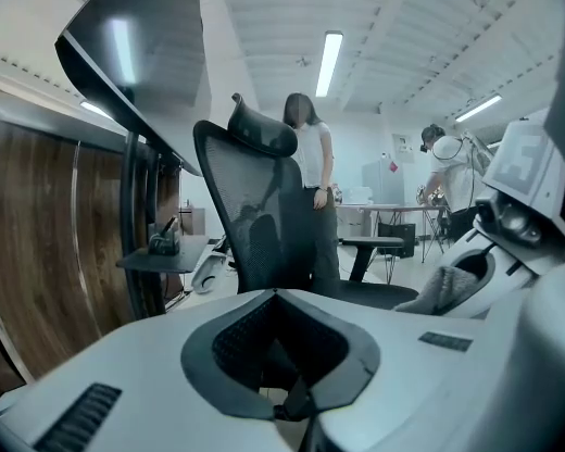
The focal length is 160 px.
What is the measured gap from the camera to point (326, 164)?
1148 mm

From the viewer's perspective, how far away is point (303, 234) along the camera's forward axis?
67.8 cm

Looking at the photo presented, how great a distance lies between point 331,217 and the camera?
1.229m

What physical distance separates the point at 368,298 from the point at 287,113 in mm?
1288

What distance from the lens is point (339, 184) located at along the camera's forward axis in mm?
3727

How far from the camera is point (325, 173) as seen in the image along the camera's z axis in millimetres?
1160

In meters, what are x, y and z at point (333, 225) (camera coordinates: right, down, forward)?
(0.386, 0.000, 1.231)

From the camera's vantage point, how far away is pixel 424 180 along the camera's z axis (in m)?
3.467

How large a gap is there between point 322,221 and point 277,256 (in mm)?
766

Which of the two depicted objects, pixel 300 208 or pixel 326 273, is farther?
pixel 326 273

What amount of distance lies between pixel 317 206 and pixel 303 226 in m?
0.529

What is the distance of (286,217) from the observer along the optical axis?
602 millimetres

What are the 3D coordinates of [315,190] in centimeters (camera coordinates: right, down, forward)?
(24.9, -26.2, 119.2)

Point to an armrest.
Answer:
(376,242)

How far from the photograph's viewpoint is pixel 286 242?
57.6cm

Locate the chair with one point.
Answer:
(256,215)

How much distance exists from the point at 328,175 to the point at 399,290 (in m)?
0.897
